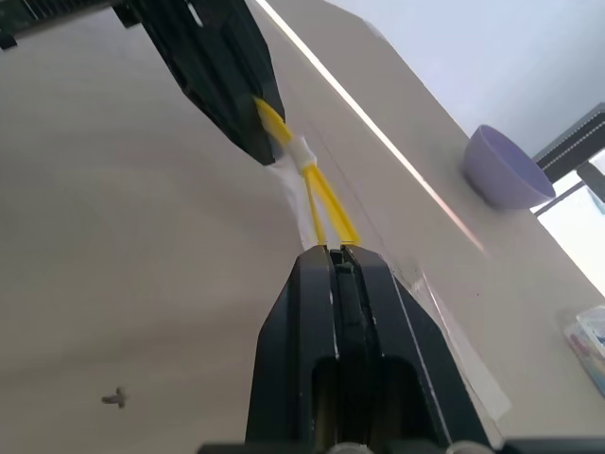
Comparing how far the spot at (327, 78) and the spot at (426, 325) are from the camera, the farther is the spot at (327, 78).
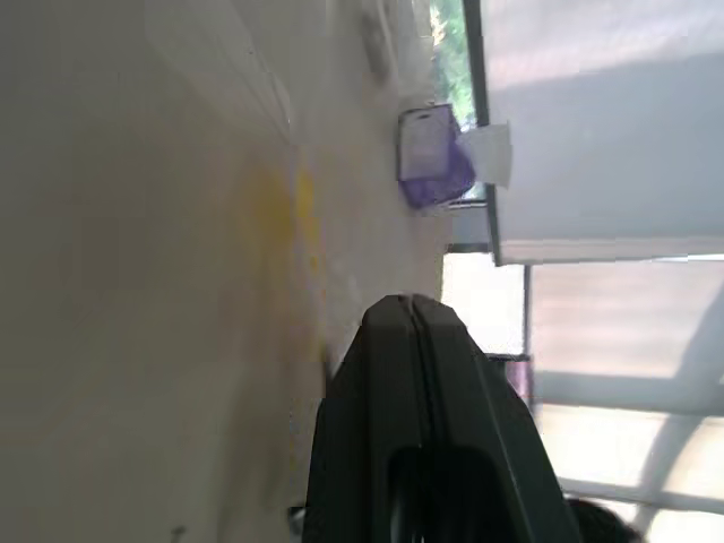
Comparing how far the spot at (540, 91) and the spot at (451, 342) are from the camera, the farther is the spot at (540, 91).
